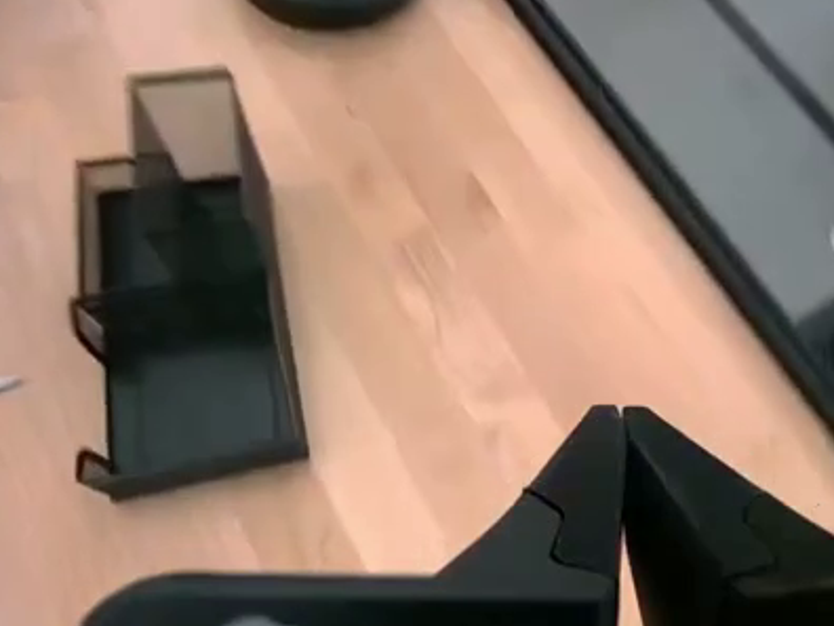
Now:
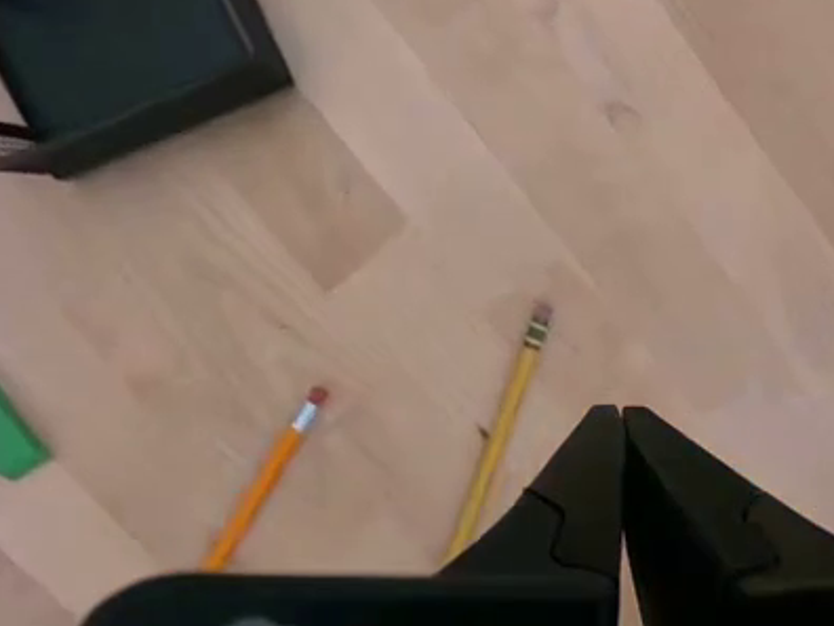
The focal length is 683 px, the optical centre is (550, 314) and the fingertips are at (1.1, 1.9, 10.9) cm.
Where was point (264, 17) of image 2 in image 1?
[301, 415]
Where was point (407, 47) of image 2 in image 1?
[393, 448]
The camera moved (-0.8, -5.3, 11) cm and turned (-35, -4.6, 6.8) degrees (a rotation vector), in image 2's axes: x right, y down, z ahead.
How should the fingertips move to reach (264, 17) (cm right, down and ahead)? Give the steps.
In image 1: (301, 415)
Lens distortion: small
With the camera's turn undone = (301, 415) rotated by (35, 4.6, -6.8) degrees = (331, 6)
Disparity in x = 331 - 264 = 67 px
Pixels from centre = 331 - 550 = -219 px
Depth = (focal length * move right - pixels from centre * move ahead) / disparity = (683 * (-0.8) - (-219) * 11) / 67 = (-546.4 - (-2409)) / 67 = 1862.6 / 67 = 27.8 cm
Right of the camera: about -11.8 cm
Down from the camera: about -12.2 cm
From the fingertips = (right, down, depth) - fingertips = (-11.8, -12.2, 27.8) - (1.1, 1.9, 10.9) = (-12.9, -14.1, 16.9) cm
Between the fingers? no
